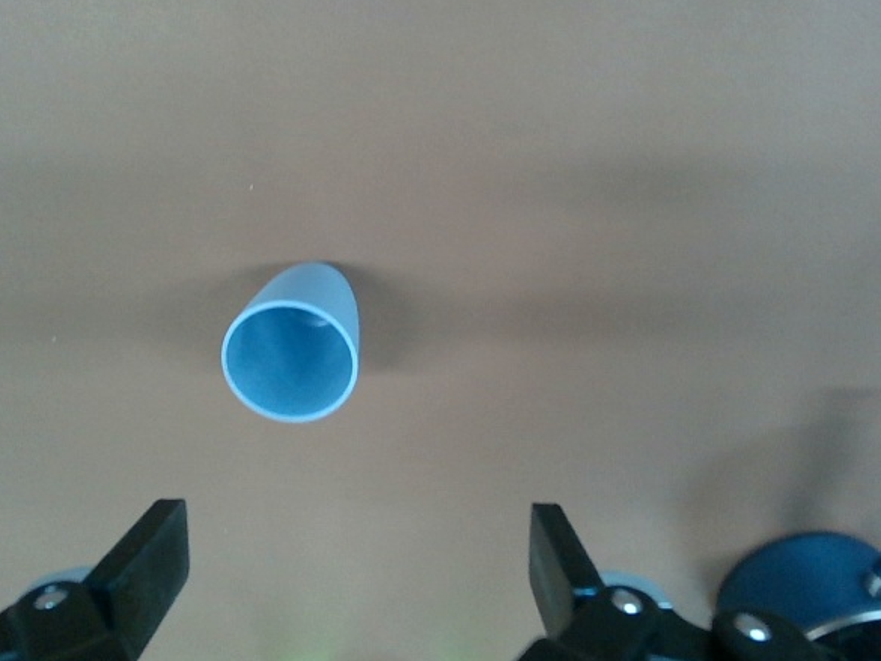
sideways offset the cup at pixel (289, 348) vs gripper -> 6.6 cm to the left.
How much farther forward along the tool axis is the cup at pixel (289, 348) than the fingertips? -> 24.9 cm.
